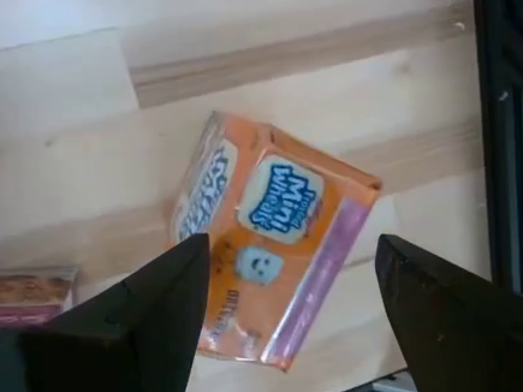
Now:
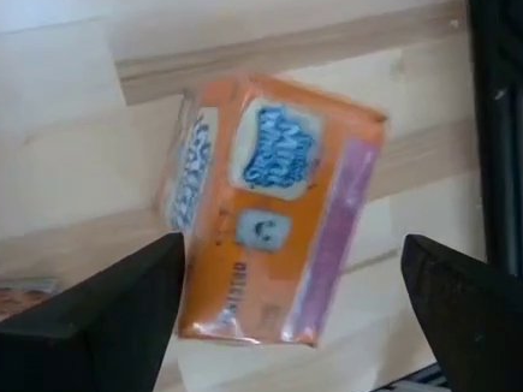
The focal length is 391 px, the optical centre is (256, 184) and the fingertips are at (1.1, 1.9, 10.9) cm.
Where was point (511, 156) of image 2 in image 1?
[515, 157]
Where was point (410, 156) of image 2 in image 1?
[415, 155]
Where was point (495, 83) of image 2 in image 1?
[500, 84]
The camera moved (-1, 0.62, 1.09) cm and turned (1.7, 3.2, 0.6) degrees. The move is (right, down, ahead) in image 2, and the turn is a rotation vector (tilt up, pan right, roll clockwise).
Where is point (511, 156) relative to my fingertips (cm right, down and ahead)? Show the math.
Match in image 1: (515, 157)
Lens distortion: small
With the camera's turn undone = (515, 157) rotated by (-1.7, -3.2, -0.6) degrees = (484, 167)
Parallax in x = 484 - 511 = -27 px
Pixels from centre = 484 - 256 = 228 px
Depth = (focal length * move right - pixels from centre * move ahead) / parallax = (391 * (-1) - 228 * 1.09) / (-27) = (-391 - 248.52) / (-27) = -639.52 / (-27) = 23.7 cm
Right of the camera = (x - centre x) * depth / focal length = (511 - 256) * 23.7 / 391 = 15.5 cm
Down from the camera = (y - centre y) * depth / focal length = (156 - 184) * 23.7 / 391 = -1.7 cm
From the fingertips = (right, down, depth) - fingertips = (15.5, -1.7, 23.7) - (1.1, 1.9, 10.9) = (14.4, -3.6, 12.8) cm
Is that point where the fingertips would close? no
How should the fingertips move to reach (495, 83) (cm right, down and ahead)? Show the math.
Match in image 1: (500, 84)
Lens distortion: small
With the camera's turn undone = (500, 84) rotated by (-1.7, -3.2, -0.6) degrees = (468, 97)
Parallax in x = 468 - 495 = -27 px
Pixels from centre = 468 - 256 = 212 px
Depth = (focal length * move right - pixels from centre * move ahead) / parallax = (391 * (-1) - 212 * 1.09) / (-27) = (-391 - 231.08) / (-27) = -622.08 / (-27) = 23.0 cm
Right of the camera ~ 14.2 cm
Down from the camera ~ -6.0 cm
From the fingertips = (right, down, depth) - fingertips = (14.2, -6.0, 23.0) - (1.1, 1.9, 10.9) = (13.1, -7.9, 12.1) cm
Is that point where the fingertips would close? no
